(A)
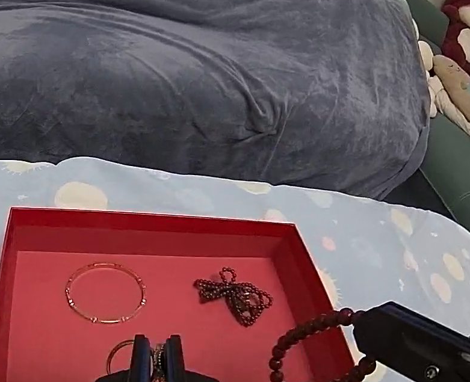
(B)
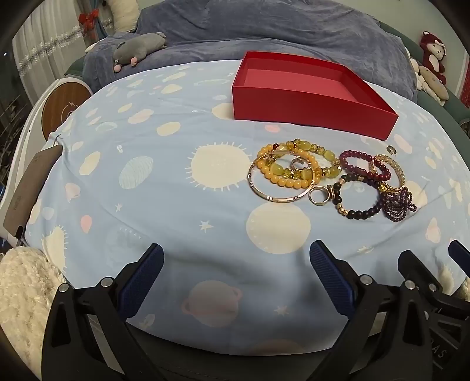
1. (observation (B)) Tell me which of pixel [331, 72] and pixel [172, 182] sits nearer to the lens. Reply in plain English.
I'd say pixel [172, 182].
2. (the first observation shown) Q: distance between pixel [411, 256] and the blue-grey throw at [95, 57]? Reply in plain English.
The distance is about 0.685 metres.
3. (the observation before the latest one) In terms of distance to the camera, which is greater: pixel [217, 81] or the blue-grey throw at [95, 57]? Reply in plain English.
pixel [217, 81]
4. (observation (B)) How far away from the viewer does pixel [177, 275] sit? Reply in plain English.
Maybe 0.117 metres.
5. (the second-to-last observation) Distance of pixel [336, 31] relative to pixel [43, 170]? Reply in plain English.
Around 1.119 metres, point to point.
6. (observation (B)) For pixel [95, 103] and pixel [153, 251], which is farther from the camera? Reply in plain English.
Pixel [95, 103], it's more distant.
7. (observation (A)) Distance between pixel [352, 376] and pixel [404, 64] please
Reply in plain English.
About 1.350 metres apart.
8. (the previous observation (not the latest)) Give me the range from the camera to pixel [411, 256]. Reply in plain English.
Close to 0.471 metres.
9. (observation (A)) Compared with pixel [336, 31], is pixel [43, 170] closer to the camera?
yes
